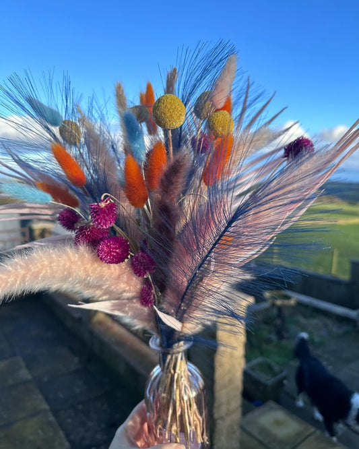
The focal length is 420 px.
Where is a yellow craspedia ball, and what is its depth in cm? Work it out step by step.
Position in the image: (169, 112)
Edges: (166, 94), (171, 129)
Size in the image = √((171 − 166)² + (129 − 94)²) = 35 px
True size ≈ 2.6 cm
Distance = focal length × true size ÷ size in the image = 420 × 2.6 ÷ 35 = 31.2 cm
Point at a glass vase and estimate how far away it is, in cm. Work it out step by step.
Position in the image: (176, 400)
Edges: (157, 338), (186, 448)
Size in the image = √((186 − 157)² + (448 − 338)²) = 114 px
True size ≈ 10.9 cm
Distance = focal length × true size ÷ size in the image = 420 × 10.9 ÷ 114 = 40.2 cm
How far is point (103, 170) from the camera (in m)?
0.35
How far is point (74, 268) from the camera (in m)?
0.33
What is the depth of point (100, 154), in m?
0.35
